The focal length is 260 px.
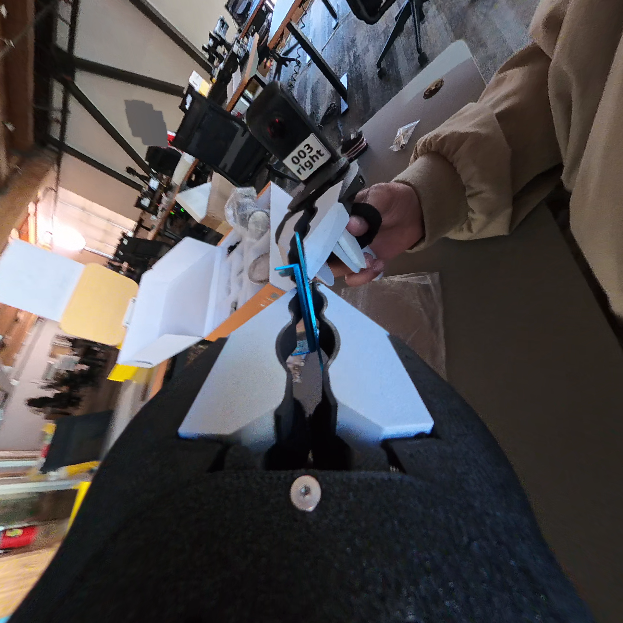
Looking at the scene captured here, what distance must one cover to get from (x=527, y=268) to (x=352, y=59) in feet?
10.48

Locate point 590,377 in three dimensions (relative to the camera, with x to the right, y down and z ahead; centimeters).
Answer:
(23.6, 5.5, 22.1)

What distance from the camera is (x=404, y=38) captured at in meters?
1.95

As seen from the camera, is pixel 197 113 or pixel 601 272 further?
pixel 197 113

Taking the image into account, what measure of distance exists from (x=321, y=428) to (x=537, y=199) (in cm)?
38.2

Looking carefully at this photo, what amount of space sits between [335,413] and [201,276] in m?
0.84

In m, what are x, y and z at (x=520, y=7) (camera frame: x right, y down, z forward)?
(1.037, -1.508, 1.298)

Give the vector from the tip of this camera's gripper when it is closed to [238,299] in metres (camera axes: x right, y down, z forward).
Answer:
(-0.176, -0.016, 0.478)

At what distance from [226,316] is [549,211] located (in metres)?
0.61

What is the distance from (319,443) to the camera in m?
0.36

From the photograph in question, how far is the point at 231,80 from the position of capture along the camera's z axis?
220.4 centimetres

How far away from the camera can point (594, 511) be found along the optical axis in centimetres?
19.8

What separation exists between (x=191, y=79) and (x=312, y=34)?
74.45 inches

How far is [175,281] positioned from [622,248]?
3.408 feet

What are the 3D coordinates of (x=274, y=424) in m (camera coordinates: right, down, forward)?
(-0.010, 0.030, 0.068)

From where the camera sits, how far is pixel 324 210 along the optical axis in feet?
0.61

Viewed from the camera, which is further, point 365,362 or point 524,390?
point 524,390

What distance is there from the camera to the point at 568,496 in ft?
0.69

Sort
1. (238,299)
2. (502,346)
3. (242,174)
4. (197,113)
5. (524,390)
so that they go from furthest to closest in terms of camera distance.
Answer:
1. (242,174)
2. (197,113)
3. (238,299)
4. (502,346)
5. (524,390)

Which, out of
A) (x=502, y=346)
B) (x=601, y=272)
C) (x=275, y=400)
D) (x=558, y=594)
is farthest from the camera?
(x=502, y=346)

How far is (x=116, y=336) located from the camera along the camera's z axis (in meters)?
1.18

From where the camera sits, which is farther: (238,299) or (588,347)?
(238,299)

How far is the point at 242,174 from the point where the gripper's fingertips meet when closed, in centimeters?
258.9

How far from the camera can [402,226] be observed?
27.1cm

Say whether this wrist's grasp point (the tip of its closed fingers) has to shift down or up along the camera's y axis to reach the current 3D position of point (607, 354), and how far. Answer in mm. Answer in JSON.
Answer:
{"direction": "down", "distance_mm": 50}

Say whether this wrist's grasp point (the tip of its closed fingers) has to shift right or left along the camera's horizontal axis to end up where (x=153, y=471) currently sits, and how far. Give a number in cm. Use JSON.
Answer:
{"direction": "left", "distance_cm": 3.4}

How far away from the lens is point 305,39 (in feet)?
6.47
